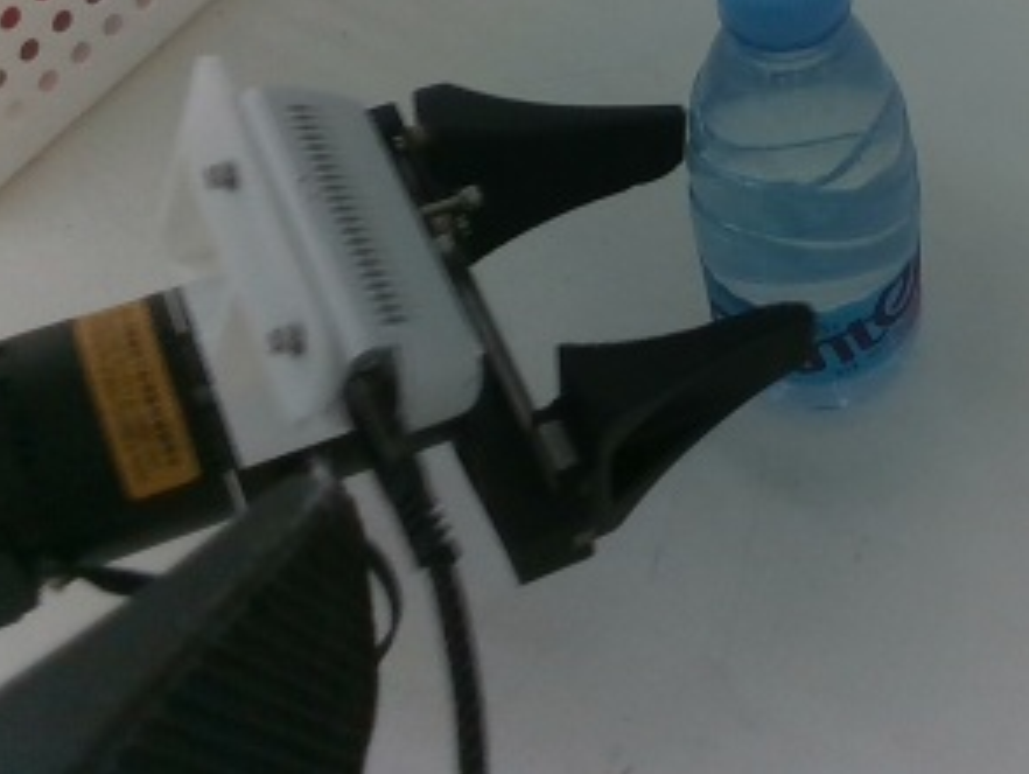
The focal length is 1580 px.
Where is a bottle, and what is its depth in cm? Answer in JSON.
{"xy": [803, 145], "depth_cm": 39.4}
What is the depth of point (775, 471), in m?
0.467
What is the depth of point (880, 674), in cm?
42.5
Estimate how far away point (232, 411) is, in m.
0.339
